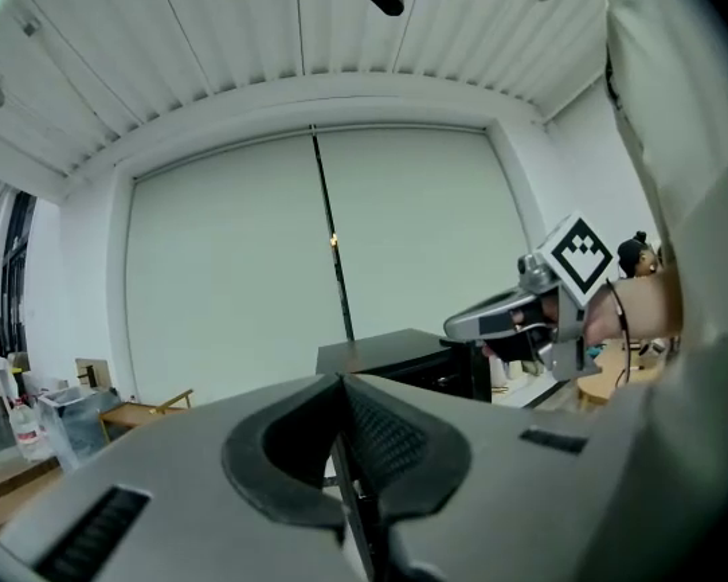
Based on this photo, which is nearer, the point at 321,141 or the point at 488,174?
the point at 321,141

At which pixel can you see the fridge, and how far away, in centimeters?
(394, 354), 54.2 centimeters

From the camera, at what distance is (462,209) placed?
61.53 inches

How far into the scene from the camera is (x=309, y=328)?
4.309ft

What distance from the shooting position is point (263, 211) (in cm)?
128.8

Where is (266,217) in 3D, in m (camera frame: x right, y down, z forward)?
(-0.691, -0.528, 1.291)

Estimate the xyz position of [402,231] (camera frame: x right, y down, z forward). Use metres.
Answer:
(0.286, -0.430, 1.452)

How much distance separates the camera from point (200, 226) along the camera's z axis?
3.917 feet

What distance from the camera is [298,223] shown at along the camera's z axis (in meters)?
1.331

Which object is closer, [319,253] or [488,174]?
[319,253]

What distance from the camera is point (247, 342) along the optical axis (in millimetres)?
1231

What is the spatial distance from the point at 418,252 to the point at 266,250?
1087 mm

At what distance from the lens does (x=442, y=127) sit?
5.160ft

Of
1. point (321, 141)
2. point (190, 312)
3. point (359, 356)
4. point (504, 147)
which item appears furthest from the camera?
point (504, 147)

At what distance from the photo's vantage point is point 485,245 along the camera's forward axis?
1.583 metres

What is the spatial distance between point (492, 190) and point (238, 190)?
221.1 centimetres

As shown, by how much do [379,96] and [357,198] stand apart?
94.5 centimetres

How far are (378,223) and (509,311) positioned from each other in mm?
1344
